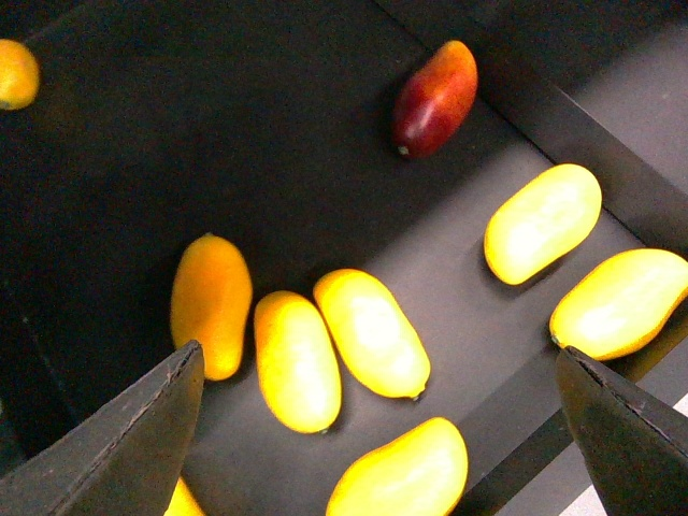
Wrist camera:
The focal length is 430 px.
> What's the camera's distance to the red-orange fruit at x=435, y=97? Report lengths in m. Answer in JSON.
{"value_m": 0.373}
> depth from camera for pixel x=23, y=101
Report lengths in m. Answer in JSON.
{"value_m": 0.488}
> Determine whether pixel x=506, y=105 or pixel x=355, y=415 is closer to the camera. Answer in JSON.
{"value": "pixel x=355, y=415"}
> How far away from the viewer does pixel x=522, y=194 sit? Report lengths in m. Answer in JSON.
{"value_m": 0.345}
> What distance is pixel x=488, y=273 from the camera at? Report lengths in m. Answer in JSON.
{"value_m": 0.362}
